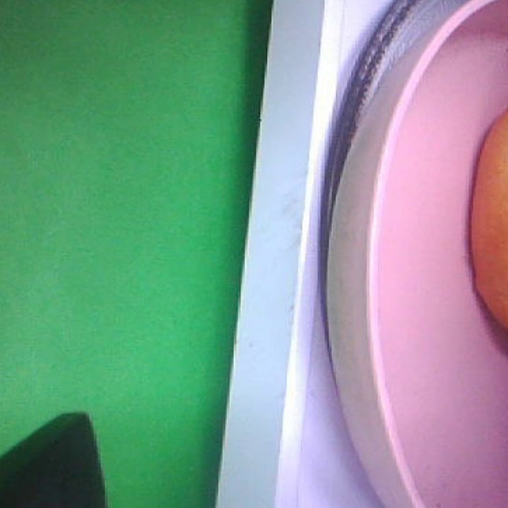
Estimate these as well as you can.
At which pixel can you see the pink plate, and how far away, in cm?
=> (440, 381), 24.3 cm
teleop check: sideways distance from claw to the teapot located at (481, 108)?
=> No teapot in view, so I can't say.
